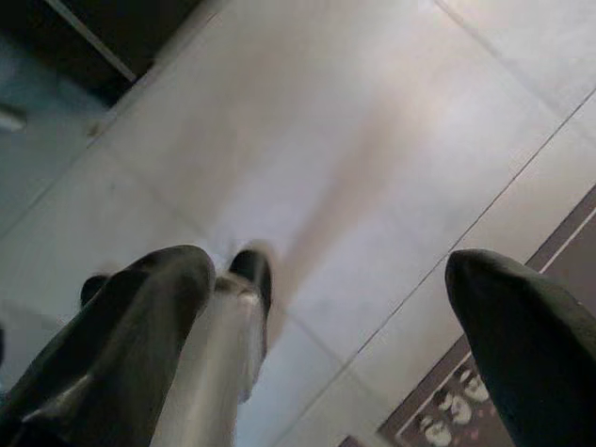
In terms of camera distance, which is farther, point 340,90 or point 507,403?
point 340,90

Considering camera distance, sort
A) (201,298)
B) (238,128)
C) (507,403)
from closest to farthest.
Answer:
1. (507,403)
2. (201,298)
3. (238,128)

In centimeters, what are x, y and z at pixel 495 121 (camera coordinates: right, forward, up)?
(34.1, 65.2, 17.5)

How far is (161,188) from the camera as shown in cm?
64.1

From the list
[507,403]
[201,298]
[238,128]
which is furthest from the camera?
[238,128]

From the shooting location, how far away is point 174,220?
2.104 feet

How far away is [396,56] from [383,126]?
120 mm

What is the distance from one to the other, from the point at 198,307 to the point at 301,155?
558mm

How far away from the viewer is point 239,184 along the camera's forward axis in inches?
25.19

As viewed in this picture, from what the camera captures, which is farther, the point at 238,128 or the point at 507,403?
the point at 238,128

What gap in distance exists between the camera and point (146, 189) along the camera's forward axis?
25.23 inches

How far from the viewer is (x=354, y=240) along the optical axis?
0.643 m

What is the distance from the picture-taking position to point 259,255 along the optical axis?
643 millimetres

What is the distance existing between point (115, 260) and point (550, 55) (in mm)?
826

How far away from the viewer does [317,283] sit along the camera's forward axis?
0.646m

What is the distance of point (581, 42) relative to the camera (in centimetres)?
65.4

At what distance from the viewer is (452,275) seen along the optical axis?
0.102 metres

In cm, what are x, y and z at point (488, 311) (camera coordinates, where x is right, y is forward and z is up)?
(4.2, 8.4, -2.0)

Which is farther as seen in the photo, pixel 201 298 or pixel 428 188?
pixel 428 188

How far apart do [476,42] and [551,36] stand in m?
0.129

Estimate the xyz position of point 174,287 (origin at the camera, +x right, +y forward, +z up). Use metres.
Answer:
(-0.026, 0.081, -0.014)

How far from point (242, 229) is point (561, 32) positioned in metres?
0.648

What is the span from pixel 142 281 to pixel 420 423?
28.02 inches
